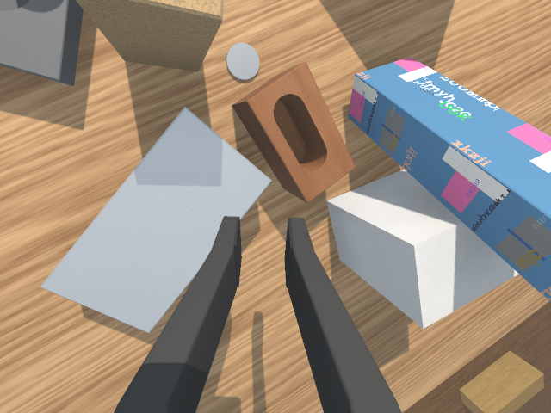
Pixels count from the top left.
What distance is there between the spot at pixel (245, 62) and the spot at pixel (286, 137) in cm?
around 5.2 cm

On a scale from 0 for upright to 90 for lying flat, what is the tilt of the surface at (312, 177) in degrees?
around 90 degrees

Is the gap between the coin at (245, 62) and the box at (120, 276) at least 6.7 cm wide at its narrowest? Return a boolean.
false

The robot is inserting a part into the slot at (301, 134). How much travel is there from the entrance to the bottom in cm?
around 3.0 cm

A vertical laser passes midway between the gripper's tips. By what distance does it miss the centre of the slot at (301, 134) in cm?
around 5.4 cm

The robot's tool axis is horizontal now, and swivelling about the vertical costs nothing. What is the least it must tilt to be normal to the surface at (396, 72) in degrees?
around 32 degrees

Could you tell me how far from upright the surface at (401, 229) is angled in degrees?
around 0 degrees

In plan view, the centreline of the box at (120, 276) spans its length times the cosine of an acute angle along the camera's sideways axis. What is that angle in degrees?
around 48 degrees

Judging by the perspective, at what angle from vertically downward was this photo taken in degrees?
around 25 degrees

